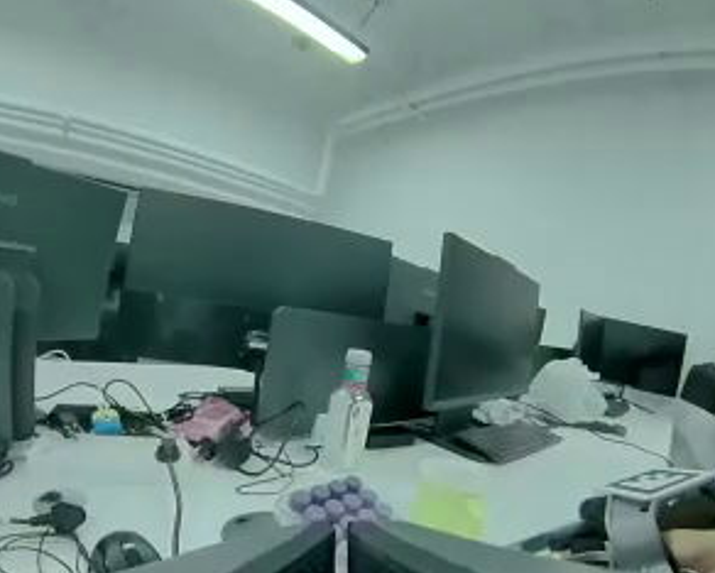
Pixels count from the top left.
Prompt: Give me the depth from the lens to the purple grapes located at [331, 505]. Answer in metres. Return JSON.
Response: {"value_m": 0.247}

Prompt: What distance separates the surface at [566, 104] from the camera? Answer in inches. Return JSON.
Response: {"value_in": 96.6}

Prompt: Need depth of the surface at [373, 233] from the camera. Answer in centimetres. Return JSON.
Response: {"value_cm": 342.6}

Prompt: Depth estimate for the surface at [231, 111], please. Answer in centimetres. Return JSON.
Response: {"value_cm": 306.7}

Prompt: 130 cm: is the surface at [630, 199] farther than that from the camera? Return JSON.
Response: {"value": true}

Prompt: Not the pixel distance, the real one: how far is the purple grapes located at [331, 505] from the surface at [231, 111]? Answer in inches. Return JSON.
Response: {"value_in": 136.6}

